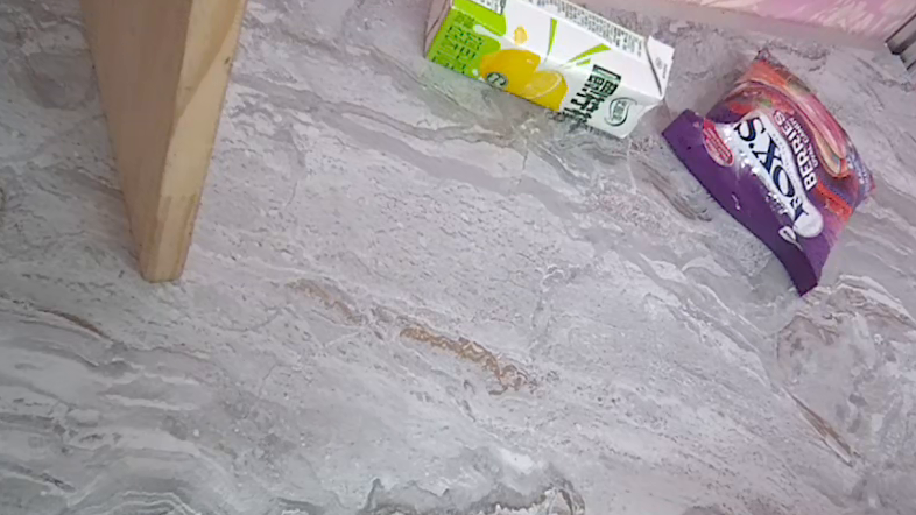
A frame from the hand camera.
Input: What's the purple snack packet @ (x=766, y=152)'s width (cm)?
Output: The real-world width of the purple snack packet @ (x=766, y=152) is close to 11.4 centimetres.
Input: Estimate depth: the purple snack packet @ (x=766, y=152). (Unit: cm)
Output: Measured from the camera, the purple snack packet @ (x=766, y=152) is 49.3 centimetres away.
